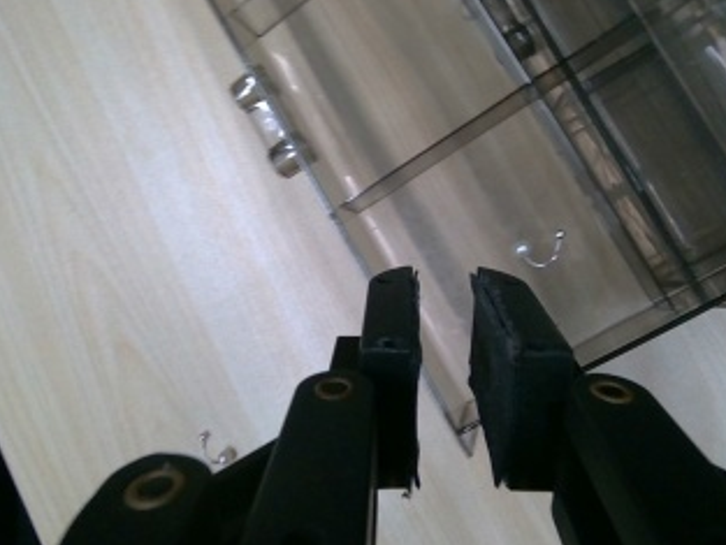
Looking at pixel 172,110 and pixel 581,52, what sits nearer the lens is pixel 581,52.
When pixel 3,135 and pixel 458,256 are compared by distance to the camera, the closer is pixel 458,256.
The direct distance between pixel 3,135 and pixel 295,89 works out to 0.131 m.
